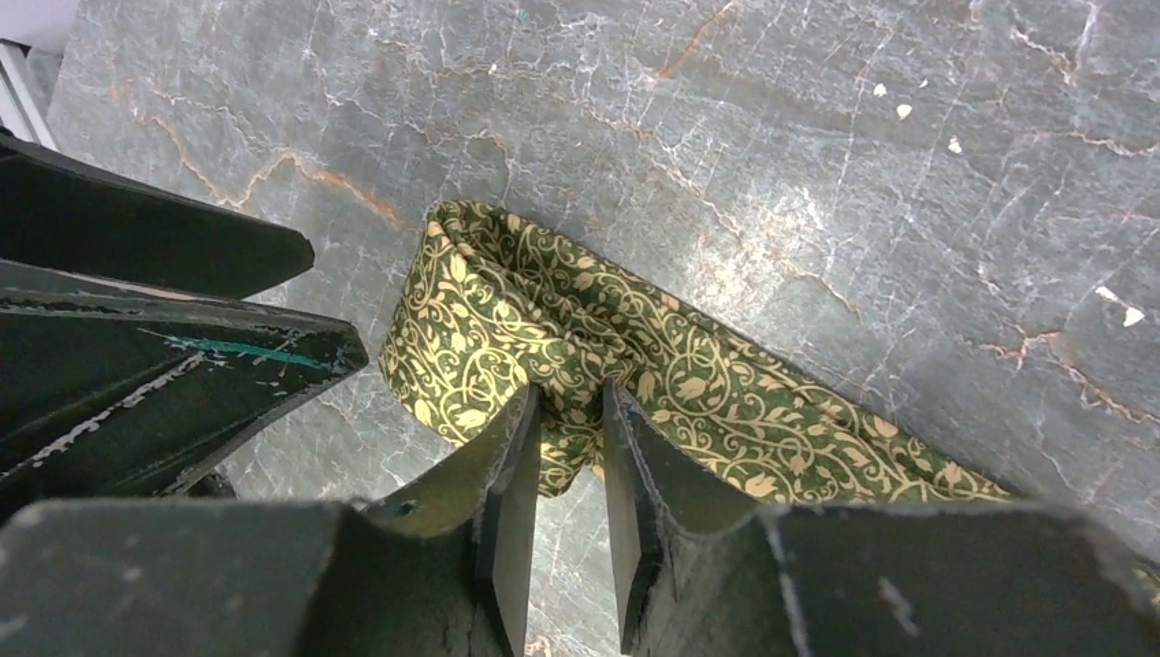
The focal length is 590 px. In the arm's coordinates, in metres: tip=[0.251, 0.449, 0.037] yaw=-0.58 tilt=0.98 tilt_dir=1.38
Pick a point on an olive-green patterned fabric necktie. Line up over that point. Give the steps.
Olive-green patterned fabric necktie: pixel (521, 311)
Going straight down, the gripper lands at: (570, 396)
Error right in the image ≈ -0.008 m
Error up in the image ≈ 0.022 m
Image right, in the arm's axes = (cos(yaw), sin(yaw)) = (cos(-0.58), sin(-0.58)) = (0.836, -0.548)
Image up, in the arm's axes = (-sin(yaw), cos(yaw)) = (0.548, 0.836)
Move = error right × image right + error up × image up = -0.008 × (0.836, -0.548) + 0.022 × (0.548, 0.836) = (0.005, 0.023) m
Goal = tip + move = (0.251, 0.449) + (0.005, 0.023) = (0.256, 0.472) m
Distance to move = √(0.005² + 0.023²) = 0.024 m
Lined up to begin with (within 0.02 m)? 0.024 ≥ 0.02, so no
